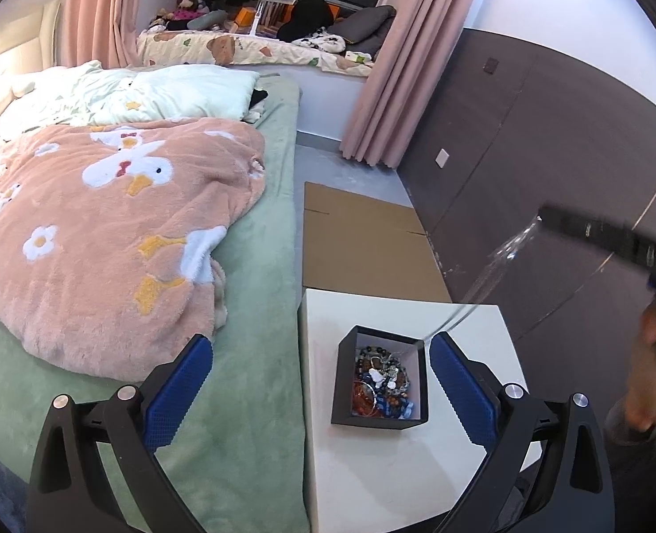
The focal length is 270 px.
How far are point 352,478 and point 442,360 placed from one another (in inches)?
10.53

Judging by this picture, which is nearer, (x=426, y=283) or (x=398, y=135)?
(x=426, y=283)

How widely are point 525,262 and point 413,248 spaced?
0.612m

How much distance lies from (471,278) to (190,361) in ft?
3.935

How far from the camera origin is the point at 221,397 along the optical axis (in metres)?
0.278

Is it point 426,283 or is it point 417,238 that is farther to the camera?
point 417,238

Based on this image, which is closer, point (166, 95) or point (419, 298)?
point (166, 95)

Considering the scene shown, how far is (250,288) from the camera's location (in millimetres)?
392

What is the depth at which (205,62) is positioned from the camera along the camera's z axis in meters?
1.175

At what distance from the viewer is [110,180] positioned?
1.030 feet

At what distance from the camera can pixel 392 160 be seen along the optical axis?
1.726 meters

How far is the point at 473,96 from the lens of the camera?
108.0cm

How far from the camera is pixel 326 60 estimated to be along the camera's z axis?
1280mm

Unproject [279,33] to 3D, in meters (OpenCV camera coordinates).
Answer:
(-0.296, -1.491, 1.255)

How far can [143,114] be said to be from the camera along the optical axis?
53.3 centimetres

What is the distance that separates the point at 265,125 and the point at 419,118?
1.182 metres

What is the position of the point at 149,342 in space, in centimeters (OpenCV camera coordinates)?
(-18.9, 8.3, 23.6)

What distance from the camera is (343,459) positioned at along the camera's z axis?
0.885 ft

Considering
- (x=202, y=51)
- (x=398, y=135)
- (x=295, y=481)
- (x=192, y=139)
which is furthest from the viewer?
(x=398, y=135)

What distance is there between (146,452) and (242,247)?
1.352 ft

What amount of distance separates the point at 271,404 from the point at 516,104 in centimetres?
134.8

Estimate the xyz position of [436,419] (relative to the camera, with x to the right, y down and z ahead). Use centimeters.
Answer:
(16.2, 22.7, 33.7)

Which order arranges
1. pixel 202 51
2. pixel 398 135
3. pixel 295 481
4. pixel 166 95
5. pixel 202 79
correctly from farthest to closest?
1. pixel 398 135
2. pixel 202 51
3. pixel 202 79
4. pixel 166 95
5. pixel 295 481
